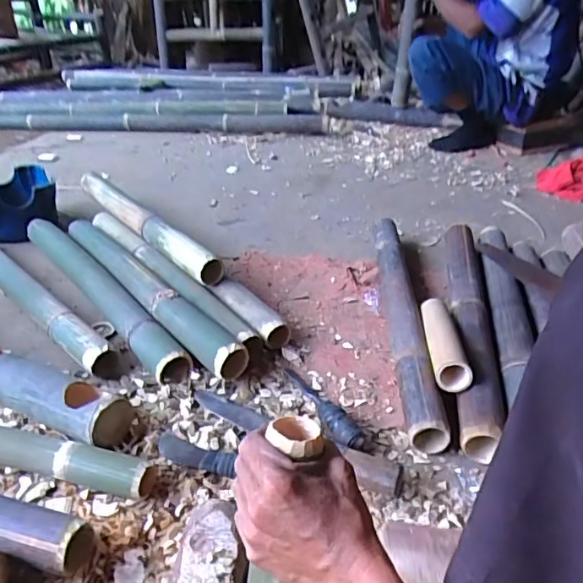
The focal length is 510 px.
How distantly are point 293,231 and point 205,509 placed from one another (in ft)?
2.605

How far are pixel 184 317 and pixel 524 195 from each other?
97.7 cm

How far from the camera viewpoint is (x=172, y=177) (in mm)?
1575

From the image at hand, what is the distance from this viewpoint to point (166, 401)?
74.7 cm

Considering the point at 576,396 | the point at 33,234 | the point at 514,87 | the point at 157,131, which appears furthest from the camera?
the point at 157,131

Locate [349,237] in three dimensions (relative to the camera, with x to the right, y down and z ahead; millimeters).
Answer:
(137, -127, 1204)

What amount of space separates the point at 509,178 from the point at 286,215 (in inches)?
25.49

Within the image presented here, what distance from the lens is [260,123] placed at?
75.19 inches

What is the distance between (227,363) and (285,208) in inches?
27.10

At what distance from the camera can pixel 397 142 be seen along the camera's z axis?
1.666m

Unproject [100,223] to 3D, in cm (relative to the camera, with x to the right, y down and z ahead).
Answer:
(-44.0, -15.6, 117.5)

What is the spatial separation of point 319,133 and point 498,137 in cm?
59.1

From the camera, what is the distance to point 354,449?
636 mm

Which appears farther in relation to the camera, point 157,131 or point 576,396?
point 157,131

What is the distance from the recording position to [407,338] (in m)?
0.790

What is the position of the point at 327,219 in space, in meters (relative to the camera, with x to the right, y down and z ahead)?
(0.091, -0.183, 1.294)

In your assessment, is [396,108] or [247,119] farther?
[247,119]

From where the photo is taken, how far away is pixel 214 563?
0.504 m

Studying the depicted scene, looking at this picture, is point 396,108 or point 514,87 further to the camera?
point 396,108

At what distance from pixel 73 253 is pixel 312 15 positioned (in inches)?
75.13

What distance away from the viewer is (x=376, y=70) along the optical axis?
222.3 centimetres

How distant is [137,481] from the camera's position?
588mm

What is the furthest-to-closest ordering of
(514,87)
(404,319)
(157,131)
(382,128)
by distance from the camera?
(157,131), (382,128), (514,87), (404,319)
